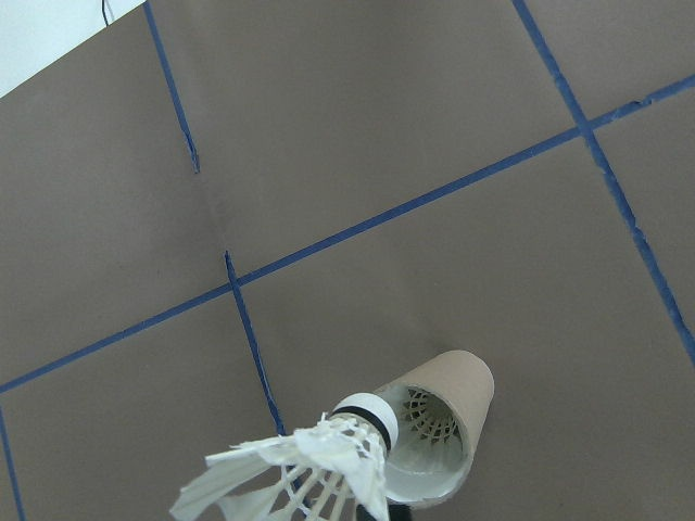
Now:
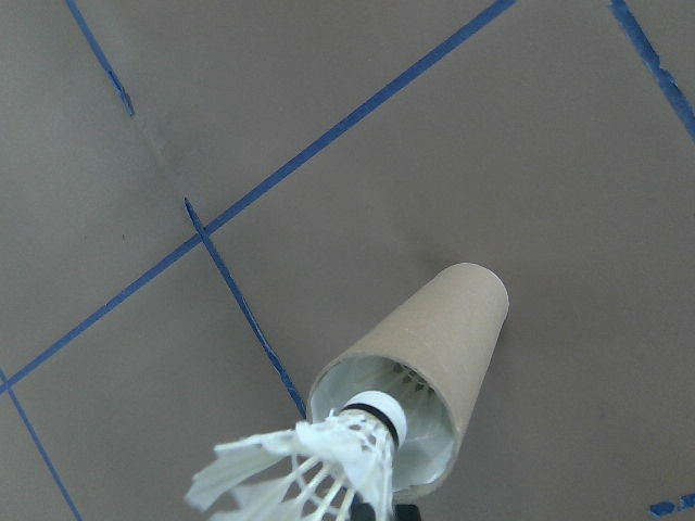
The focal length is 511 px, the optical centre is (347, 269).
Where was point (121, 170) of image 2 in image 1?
[173, 216]
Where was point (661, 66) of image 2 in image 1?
[636, 225]
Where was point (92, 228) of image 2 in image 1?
[131, 260]
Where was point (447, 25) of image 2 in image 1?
[478, 161]
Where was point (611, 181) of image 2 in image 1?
[590, 305]
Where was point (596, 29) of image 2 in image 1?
[591, 189]
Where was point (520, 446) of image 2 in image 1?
out of view
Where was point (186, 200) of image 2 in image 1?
[226, 252]
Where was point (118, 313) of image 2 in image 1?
[133, 341]
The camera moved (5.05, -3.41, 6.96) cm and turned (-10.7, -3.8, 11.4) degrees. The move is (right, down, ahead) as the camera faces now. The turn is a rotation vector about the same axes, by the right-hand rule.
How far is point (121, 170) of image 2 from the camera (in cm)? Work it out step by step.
In image 1: (173, 216)
Lens distortion: small
Without the rotation = (173, 216) rotated by (10.7, 3.8, -11.4) degrees = (189, 152)
Shift in x = 189 − 121 = 68 px
Pixels from centre = 189 − 347 = -158 px
Depth = (focal length × move right − pixels from centre × move ahead) / shift = (511 × 5.05 − (-158) × 6.96) / 68 = (2580.55 − (-1099.68)) / 68 = 3680.23 / 68 = 54.1 cm
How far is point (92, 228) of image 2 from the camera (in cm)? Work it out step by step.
In image 1: (131, 260)
Lens distortion: small
Without the rotation = (131, 260) rotated by (10.7, 3.8, -11.4) degrees = (160, 205)
Shift in x = 160 − 92 = 68 px
Pixels from centre = 160 − 347 = -187 px
Depth = (focal length × move right − pixels from centre × move ahead) / shift = (511 × 5.05 − (-187) × 6.96) / 68 = (2580.55 − (-1301.52)) / 68 = 3882.07 / 68 = 57.1 cm
